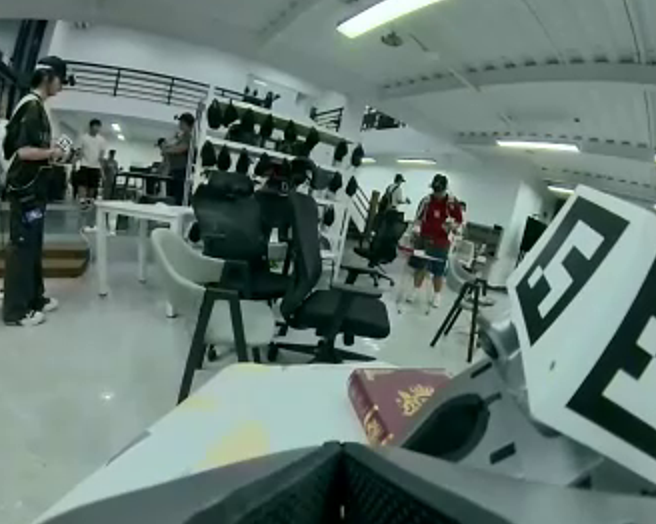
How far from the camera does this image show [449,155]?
4785 millimetres

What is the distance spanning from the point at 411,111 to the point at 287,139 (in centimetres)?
216.2

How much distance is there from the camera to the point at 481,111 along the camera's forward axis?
375.6 cm

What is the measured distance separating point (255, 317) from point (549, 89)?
3.704 meters

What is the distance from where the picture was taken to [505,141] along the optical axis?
3792mm

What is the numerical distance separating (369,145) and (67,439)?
5.131 metres

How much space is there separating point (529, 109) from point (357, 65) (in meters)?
2.233

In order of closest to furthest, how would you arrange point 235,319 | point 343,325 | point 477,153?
point 235,319 → point 343,325 → point 477,153

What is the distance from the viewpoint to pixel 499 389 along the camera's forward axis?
14.1 cm

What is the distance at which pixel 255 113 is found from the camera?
2.955 meters

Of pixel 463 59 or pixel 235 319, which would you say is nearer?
pixel 235 319

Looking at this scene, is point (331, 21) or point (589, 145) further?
point (589, 145)

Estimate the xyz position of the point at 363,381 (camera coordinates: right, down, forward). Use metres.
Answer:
(0.045, 0.153, 0.366)

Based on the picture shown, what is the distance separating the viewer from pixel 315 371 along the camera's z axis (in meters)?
0.450

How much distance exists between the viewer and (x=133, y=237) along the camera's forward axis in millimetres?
3685

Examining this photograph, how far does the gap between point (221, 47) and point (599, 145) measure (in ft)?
16.468

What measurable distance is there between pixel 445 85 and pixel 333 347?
131.58 inches

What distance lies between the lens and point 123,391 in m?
1.248

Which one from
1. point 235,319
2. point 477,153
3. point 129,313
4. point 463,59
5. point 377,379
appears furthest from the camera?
point 477,153

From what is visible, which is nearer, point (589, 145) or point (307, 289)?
point (307, 289)

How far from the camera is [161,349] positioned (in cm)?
168.2

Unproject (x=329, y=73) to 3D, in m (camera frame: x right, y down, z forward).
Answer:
(0.009, -2.504, 3.689)

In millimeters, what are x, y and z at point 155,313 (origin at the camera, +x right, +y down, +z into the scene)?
(-1329, 372, 2107)
